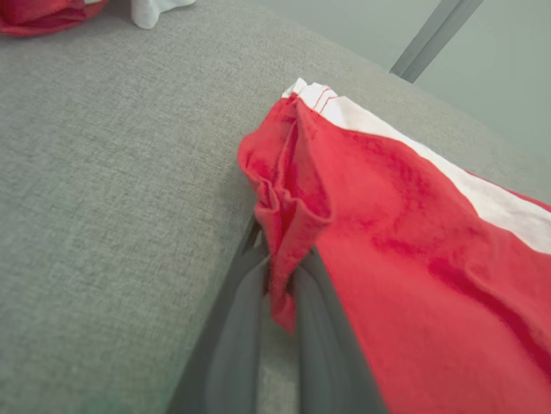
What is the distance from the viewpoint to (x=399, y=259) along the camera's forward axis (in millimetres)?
138

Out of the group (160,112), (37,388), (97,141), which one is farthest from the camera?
(160,112)

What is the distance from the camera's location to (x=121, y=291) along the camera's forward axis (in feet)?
0.325

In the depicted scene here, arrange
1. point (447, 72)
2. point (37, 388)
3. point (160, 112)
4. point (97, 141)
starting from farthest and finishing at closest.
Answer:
point (447, 72) → point (160, 112) → point (97, 141) → point (37, 388)

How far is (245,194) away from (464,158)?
0.213 m

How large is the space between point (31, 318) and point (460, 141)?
0.325 metres

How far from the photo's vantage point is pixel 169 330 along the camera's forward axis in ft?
0.325

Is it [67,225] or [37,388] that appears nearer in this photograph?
[37,388]

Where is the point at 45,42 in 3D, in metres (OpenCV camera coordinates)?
(-0.125, -0.089, 0.141)

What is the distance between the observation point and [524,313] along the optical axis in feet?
0.445

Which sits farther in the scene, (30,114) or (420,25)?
(420,25)

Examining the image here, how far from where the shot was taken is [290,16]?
0.570 m

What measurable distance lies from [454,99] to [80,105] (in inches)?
30.53

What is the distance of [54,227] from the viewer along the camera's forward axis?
0.100 metres

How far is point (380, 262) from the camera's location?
5.12 inches

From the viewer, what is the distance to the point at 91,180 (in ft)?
0.372

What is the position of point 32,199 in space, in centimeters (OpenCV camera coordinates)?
(-9.3, -0.3, 10.2)

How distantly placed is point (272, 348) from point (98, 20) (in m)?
0.212

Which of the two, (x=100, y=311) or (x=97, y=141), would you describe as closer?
(x=100, y=311)

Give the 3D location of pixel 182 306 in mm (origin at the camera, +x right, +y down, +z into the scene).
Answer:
(-35, 37, 104)

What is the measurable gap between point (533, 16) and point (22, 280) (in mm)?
823

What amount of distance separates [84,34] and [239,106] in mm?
100

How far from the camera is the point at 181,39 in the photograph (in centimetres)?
18.7
